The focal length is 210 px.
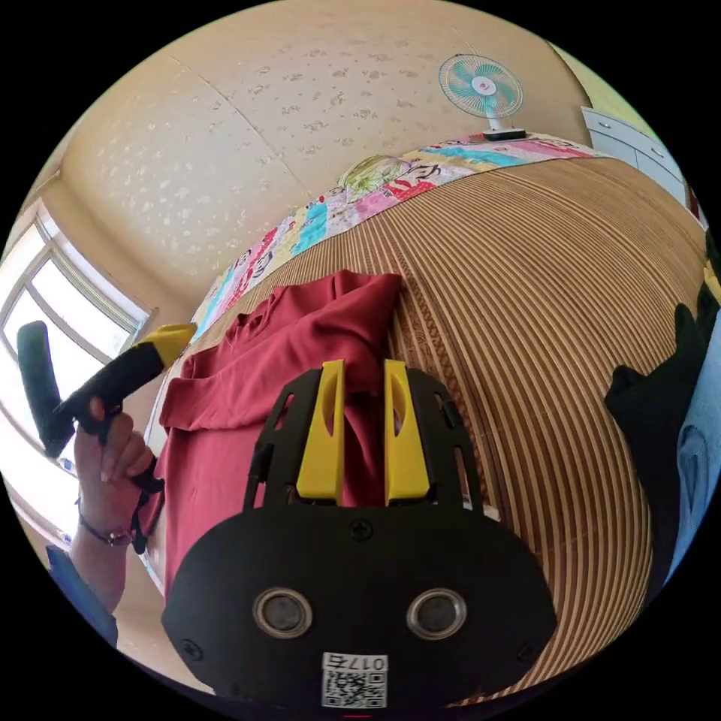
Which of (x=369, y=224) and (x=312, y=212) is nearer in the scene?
(x=369, y=224)

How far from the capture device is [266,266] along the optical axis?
27.81 inches

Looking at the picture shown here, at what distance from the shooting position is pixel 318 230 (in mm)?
651

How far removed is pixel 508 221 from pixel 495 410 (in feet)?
1.002

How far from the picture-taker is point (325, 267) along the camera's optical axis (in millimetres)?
421

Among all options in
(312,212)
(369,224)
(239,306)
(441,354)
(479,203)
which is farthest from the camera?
(312,212)

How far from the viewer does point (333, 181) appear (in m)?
0.989

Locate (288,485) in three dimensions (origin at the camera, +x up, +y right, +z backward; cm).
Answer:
(-3.9, -2.3, -6.1)

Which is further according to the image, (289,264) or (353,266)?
(289,264)

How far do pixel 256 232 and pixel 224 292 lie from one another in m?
0.596

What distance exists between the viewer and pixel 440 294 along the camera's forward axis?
228mm

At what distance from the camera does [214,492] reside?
22.9cm

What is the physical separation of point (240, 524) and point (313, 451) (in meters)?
0.035

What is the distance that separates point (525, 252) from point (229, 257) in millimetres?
1804

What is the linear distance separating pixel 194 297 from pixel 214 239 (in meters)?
0.673

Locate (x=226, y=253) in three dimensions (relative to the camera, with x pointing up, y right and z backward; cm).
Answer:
(86.9, -101.9, -128.9)

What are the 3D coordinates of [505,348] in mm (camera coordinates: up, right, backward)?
(16, 129, -159)

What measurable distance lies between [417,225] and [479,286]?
0.226m

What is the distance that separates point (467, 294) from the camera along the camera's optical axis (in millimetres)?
208

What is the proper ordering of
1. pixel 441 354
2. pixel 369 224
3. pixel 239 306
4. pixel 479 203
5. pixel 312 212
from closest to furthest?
1. pixel 441 354
2. pixel 479 203
3. pixel 369 224
4. pixel 239 306
5. pixel 312 212

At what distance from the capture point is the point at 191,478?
277 mm

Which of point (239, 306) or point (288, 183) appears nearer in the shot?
point (239, 306)

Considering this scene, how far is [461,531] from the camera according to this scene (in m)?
0.042
